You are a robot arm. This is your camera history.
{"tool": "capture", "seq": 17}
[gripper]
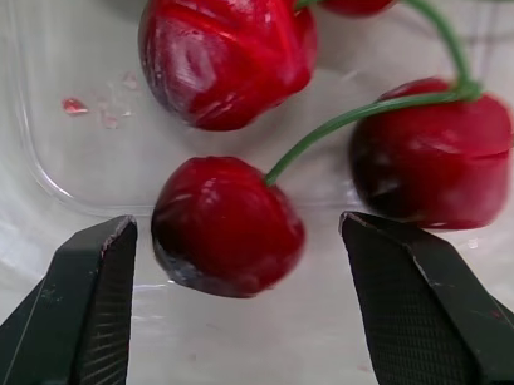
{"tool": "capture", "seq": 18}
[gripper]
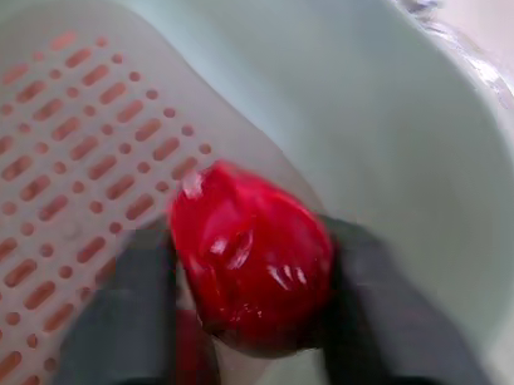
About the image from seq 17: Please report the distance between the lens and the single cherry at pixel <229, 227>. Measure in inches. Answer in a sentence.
The range from the camera to the single cherry at pixel <229, 227> is 3.6 inches.
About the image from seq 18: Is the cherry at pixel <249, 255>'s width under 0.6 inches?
no
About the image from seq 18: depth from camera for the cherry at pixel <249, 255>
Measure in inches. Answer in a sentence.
The scene depth at the cherry at pixel <249, 255> is 2.8 inches.
